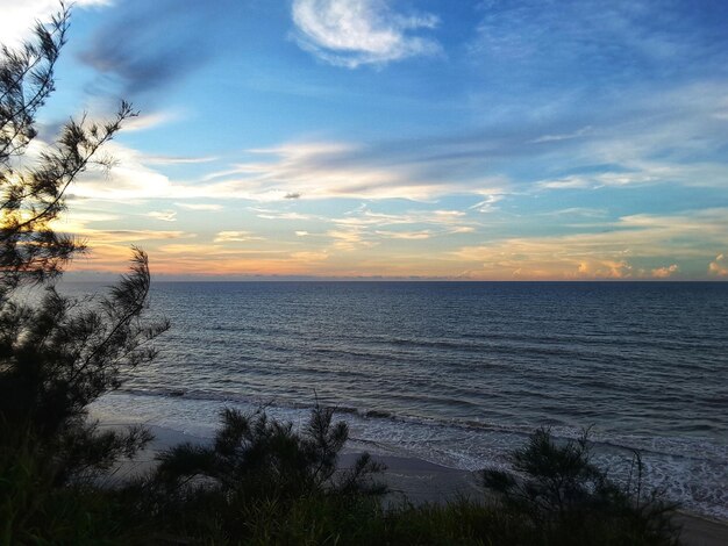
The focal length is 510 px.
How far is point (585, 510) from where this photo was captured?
6.69 m

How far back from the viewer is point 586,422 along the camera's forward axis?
1991 centimetres

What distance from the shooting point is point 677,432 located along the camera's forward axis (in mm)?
18297

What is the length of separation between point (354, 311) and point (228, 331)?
3023cm

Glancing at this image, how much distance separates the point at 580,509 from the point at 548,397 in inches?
713

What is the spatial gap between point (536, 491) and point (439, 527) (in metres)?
1.54

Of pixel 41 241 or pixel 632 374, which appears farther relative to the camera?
pixel 632 374

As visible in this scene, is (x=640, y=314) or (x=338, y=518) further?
(x=640, y=314)

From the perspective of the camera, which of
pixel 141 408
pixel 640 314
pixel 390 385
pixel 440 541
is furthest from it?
pixel 640 314

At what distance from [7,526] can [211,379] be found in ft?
86.3

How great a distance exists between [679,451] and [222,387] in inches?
810

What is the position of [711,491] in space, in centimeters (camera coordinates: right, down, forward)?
(893, 564, 1312)

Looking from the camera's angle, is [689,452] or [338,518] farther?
[689,452]

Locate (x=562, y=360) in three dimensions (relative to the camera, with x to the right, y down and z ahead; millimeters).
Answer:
(13071, 5788, 33625)

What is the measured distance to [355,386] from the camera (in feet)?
87.7

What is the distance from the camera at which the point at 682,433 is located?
18.1 meters

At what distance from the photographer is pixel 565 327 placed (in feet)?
179

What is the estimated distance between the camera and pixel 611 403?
22594 mm

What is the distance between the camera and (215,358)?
3588cm

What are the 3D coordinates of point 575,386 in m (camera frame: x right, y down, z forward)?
(10.76, 5.78, 26.00)

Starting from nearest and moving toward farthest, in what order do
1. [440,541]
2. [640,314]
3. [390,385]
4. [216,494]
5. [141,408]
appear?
[440,541], [216,494], [141,408], [390,385], [640,314]

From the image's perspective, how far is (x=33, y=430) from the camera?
22.0 feet

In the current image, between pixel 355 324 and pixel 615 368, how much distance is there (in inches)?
1301
